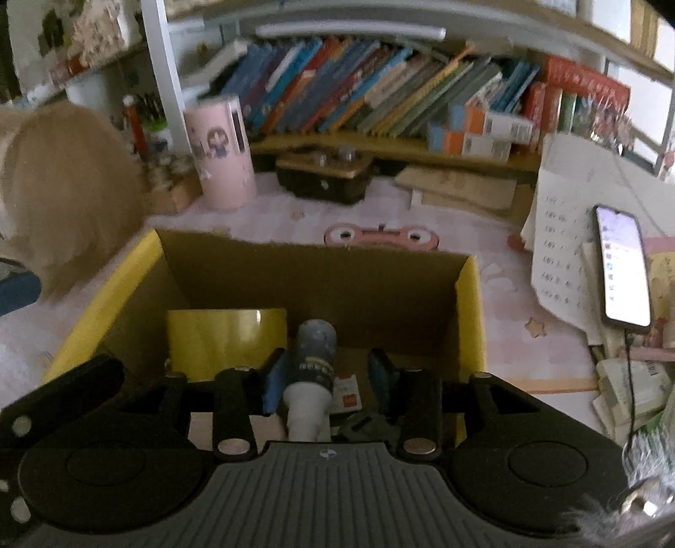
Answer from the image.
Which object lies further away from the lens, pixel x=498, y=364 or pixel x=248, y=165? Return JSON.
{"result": "pixel x=248, y=165"}
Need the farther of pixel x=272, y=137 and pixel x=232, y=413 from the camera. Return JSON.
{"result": "pixel x=272, y=137"}
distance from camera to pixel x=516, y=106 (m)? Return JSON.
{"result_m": 0.413}
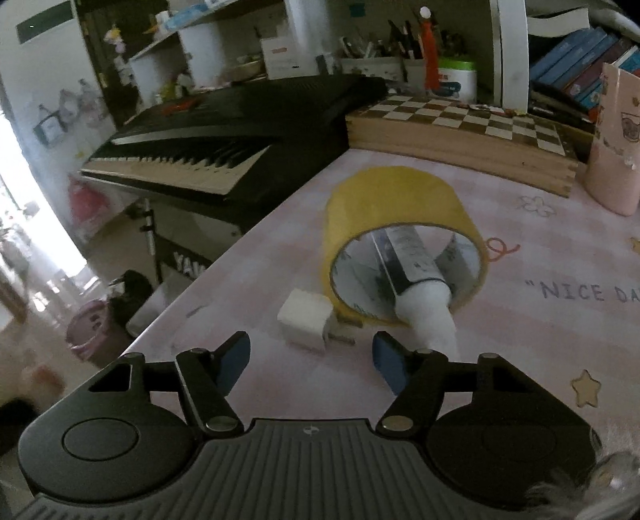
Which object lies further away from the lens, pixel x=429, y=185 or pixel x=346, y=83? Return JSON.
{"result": "pixel x=346, y=83"}
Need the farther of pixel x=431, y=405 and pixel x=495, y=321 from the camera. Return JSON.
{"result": "pixel x=495, y=321"}
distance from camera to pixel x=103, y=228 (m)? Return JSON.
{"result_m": 1.895}
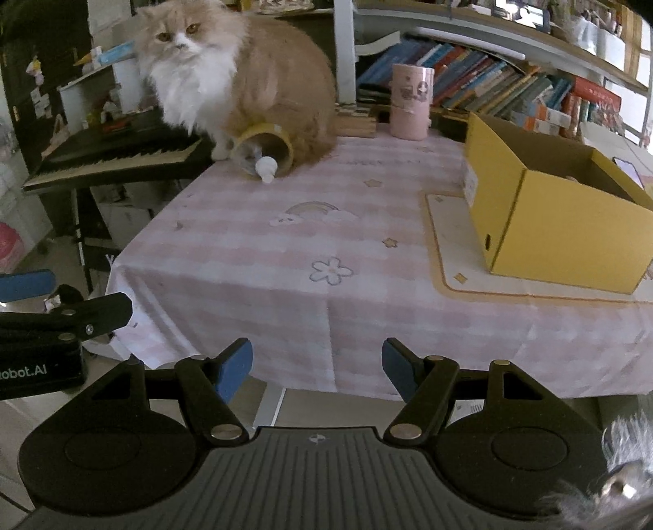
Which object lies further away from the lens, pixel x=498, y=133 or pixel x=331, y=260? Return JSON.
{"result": "pixel x=498, y=133"}
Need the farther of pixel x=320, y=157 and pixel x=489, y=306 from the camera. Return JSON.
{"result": "pixel x=320, y=157"}
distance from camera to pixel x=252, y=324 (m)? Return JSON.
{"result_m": 0.313}
